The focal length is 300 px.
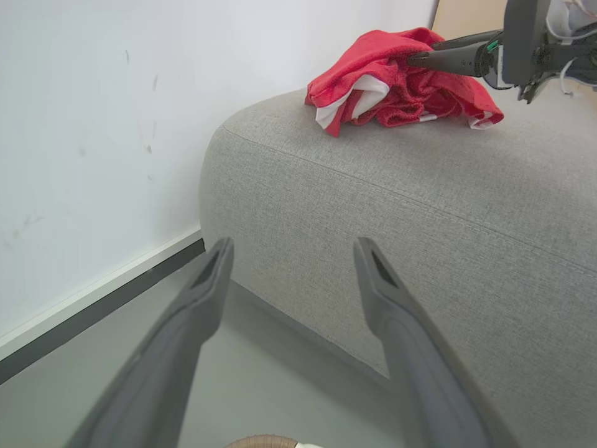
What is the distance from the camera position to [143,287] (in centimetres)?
52.7

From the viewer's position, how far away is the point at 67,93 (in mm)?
343

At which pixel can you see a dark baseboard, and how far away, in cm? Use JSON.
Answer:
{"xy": [86, 318], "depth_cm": 45.2}

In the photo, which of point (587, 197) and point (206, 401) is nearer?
point (587, 197)

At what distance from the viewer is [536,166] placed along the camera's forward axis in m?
0.297

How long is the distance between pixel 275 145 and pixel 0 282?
0.377 meters

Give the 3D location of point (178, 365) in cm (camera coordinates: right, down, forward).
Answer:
(-2.8, 3.3, 6.8)

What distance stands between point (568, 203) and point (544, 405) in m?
0.181

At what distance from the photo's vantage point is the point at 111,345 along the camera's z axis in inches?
17.54

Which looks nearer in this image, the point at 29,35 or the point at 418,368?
the point at 418,368

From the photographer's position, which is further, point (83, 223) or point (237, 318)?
point (237, 318)

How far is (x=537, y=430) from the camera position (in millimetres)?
270

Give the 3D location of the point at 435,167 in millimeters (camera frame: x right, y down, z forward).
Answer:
(134, -55, 297)

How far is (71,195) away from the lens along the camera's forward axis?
38.4 cm

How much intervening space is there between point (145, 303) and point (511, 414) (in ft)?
1.744

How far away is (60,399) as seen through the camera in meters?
0.373

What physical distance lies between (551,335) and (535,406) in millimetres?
80

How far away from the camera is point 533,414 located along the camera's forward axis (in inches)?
10.42

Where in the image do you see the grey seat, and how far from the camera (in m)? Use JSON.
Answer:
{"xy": [453, 206], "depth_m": 0.272}
